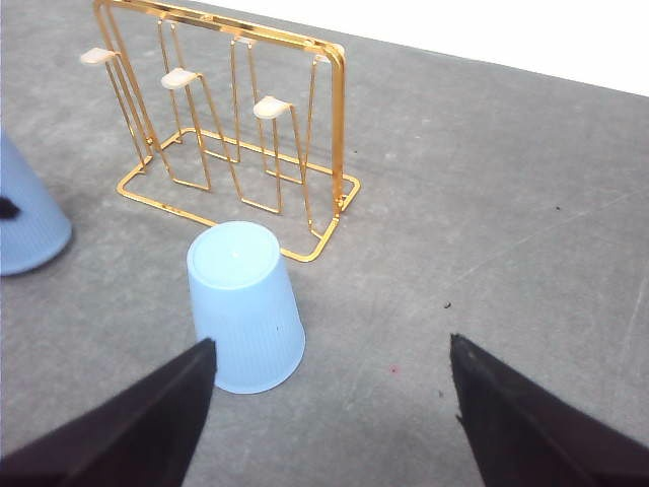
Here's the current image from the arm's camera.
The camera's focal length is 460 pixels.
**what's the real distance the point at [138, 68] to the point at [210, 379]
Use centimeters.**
64.4

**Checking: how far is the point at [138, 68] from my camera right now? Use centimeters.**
64.6

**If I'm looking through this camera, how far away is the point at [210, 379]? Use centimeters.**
11.8

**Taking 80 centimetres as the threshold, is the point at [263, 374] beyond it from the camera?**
nope

